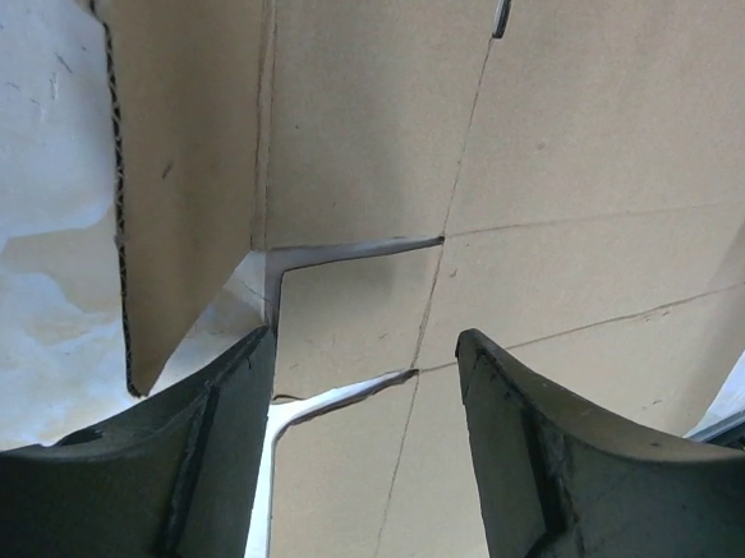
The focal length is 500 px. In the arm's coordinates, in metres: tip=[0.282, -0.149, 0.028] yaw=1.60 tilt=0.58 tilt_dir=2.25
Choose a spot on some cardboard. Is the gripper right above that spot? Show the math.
Cardboard: at (185, 28)
Where the gripper would land: (348, 313)
Gap right in the image ~ -0.037 m
Gap up in the image ~ 0.086 m
Image right, in the arm's axes = (cos(yaw), sin(yaw)) = (cos(1.60), sin(1.60)) = (-0.029, 1.000)
Image up, in the arm's axes = (-sin(yaw), cos(yaw)) = (-1.000, -0.029)
Move = gap right * image right + gap up * image up = -0.037 * (-0.029, 1.000) + 0.086 * (-1.000, -0.029) = (-0.085, -0.039) m
New position = tip + move = (0.282, -0.149) + (-0.085, -0.039) = (0.197, -0.188) m
Length of the move = sqrt((-0.085)**2 + (-0.039)**2) = 0.094 m
Lined up (within 0.02 m)? 0.094 >= 0.02, so no
